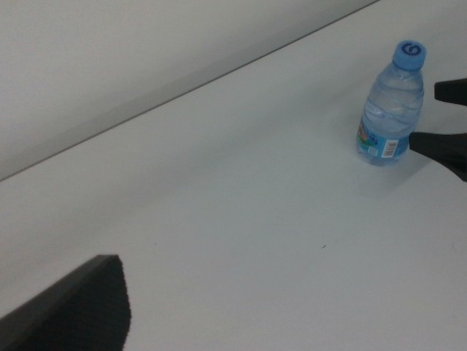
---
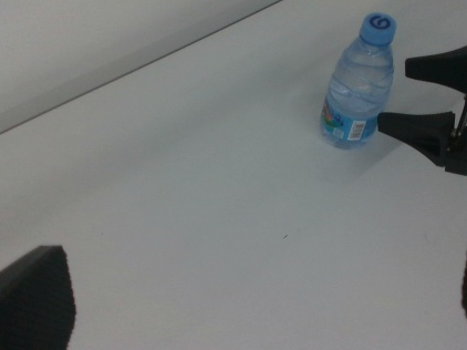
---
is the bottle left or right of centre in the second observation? Right
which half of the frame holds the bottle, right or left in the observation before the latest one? Right
